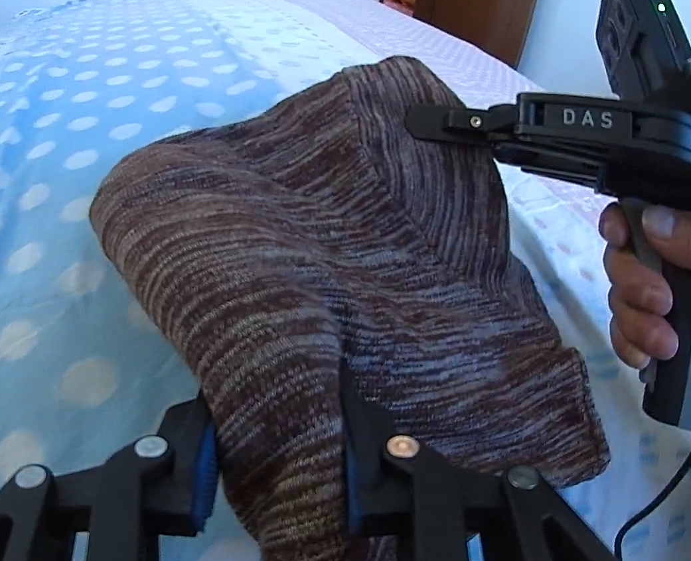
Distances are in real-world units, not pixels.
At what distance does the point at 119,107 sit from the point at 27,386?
1.060 feet

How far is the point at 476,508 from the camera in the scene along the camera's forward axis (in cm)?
7.0

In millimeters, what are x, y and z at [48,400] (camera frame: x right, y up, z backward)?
(-148, -64, -159)

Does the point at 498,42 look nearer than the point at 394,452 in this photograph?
No

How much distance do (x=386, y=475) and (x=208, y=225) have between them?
9.9 centimetres

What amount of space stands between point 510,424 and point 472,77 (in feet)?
2.040

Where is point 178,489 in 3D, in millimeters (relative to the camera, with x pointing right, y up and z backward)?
(-30, -41, -66)

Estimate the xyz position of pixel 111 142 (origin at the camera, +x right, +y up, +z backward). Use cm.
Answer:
(-21.1, 12.9, -31.2)

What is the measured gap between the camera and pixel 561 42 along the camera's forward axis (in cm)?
178.0

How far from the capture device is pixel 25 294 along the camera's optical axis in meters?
0.195

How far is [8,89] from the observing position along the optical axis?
1.163ft

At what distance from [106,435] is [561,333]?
28.0 centimetres

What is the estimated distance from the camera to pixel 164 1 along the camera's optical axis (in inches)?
28.88

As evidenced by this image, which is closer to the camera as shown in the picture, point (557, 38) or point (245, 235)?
point (245, 235)

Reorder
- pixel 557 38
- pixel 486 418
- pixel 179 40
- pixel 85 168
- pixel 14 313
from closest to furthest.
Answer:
pixel 486 418 < pixel 14 313 < pixel 85 168 < pixel 179 40 < pixel 557 38

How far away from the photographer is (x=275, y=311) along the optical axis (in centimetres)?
10.9

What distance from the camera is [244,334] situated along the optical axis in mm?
101

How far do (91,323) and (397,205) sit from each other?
0.590 ft

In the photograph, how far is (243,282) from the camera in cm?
11.5

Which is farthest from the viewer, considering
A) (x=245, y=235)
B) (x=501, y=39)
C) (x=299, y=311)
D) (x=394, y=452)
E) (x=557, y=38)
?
(x=501, y=39)

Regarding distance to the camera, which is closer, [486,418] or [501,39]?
[486,418]

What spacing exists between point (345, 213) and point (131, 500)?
160 millimetres

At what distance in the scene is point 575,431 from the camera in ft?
0.537
